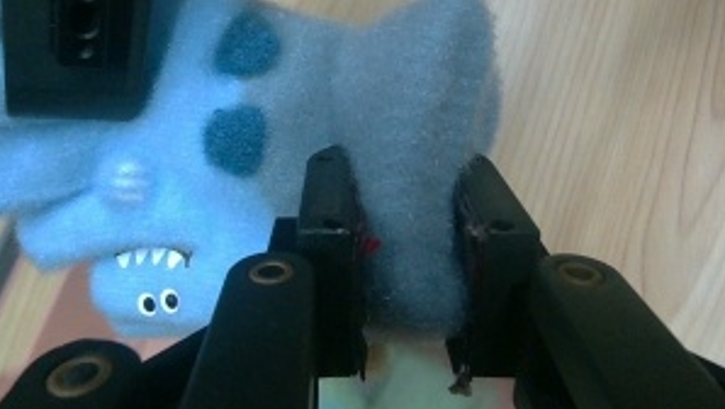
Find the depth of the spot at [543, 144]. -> 23.8 centimetres.
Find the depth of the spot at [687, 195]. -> 21.3 centimetres.
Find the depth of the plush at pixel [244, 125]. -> 10.2 centimetres.
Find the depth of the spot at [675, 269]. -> 20.9 centimetres.
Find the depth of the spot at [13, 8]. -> 8.3 centimetres.
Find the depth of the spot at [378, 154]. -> 9.2 centimetres.
